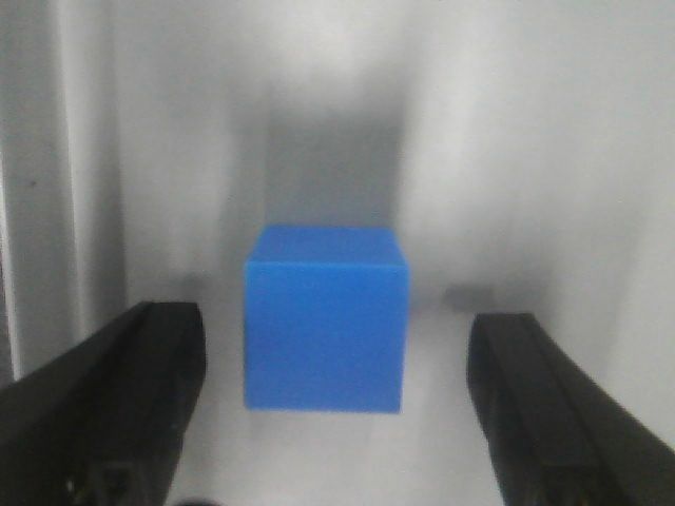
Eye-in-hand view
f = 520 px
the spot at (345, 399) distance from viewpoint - 11 cm.
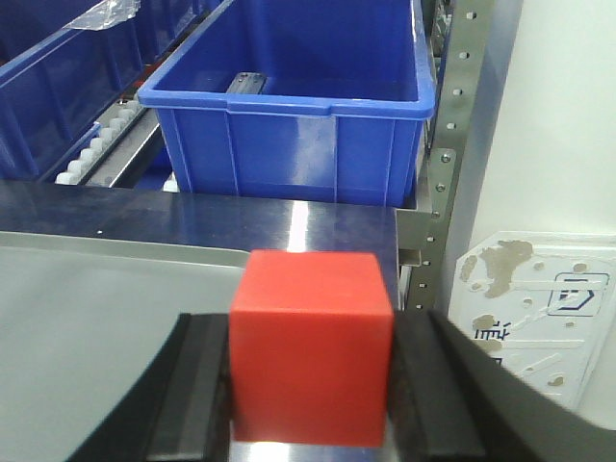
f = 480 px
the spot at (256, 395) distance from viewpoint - 10 cm.
